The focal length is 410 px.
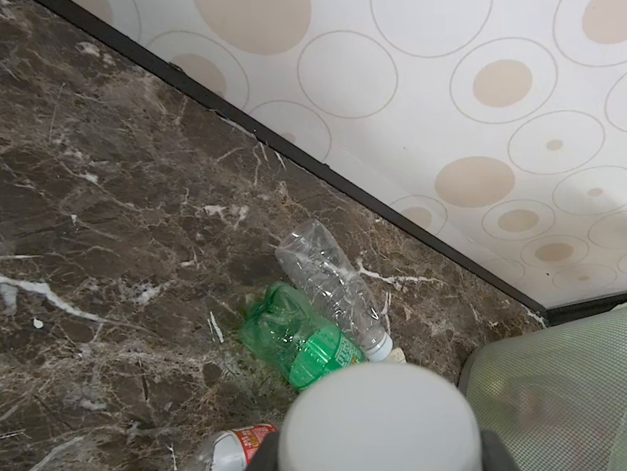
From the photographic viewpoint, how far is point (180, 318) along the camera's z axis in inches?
13.99

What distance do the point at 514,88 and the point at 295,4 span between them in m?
0.227

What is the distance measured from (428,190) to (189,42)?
328mm

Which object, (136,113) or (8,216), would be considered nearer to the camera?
(8,216)

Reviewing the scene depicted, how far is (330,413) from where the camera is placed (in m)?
0.081

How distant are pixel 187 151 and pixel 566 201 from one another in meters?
0.477

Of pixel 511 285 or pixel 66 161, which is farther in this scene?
pixel 511 285

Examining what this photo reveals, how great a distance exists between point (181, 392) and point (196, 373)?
0.054 ft

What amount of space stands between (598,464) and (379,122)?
399 millimetres

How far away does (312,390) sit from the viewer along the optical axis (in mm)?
86

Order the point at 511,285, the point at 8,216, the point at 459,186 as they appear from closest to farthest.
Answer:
the point at 8,216 < the point at 459,186 < the point at 511,285

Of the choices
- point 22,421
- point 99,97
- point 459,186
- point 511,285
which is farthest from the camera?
point 511,285

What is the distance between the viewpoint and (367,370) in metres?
0.088

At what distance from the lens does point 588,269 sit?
642 mm

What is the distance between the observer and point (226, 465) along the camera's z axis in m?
0.292

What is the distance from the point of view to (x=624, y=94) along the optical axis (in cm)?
36.1

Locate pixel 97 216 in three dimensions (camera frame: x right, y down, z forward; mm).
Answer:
(-161, -14, 343)

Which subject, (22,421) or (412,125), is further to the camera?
(412,125)

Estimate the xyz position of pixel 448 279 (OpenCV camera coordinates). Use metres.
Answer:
(0.203, 0.062, 0.584)

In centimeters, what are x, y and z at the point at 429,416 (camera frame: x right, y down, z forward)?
(2.3, 3.3, 7.7)

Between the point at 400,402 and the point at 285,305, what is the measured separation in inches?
10.67

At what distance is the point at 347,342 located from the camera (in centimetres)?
36.8

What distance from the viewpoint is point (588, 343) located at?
0.412 metres
